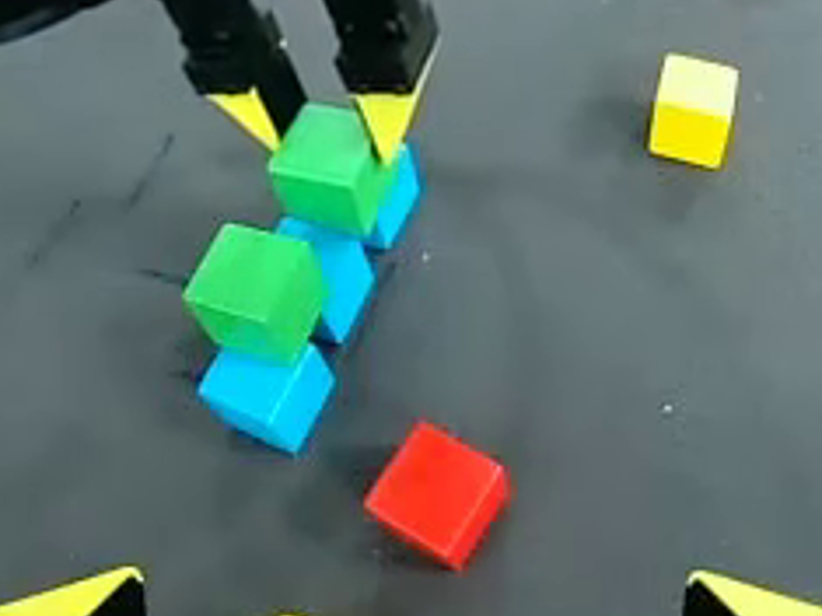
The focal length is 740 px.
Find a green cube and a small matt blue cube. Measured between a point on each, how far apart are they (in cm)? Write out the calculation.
Green cube: at (327, 176), depth ≈ 22.3 cm
Small matt blue cube: at (274, 400), depth ≈ 22.6 cm
Gap in the image plane ≈ 7.1 cm
Depth gap = 22.6 - 22.3 = 0.3 cm
Distance = sqrt(gap in the image plane^2 + depth gap^2) = sqrt(7.1^2 + 0.3^2) = 7.1 cm
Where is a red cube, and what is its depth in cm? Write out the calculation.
Location: (435, 491)
Edge pixels: (391, 463), (489, 525)
Apparent size = sqrt((489 - 391)^2 + (525 - 463)^2) = 116 px
Physical size ≈ 3.3 cm
Distance from the camera = focal length * physical size / apparent size = 740 * 3.3 / 116 = 21.1 cm
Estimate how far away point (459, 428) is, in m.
0.243
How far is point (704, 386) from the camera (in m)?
0.235
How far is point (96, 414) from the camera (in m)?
0.269
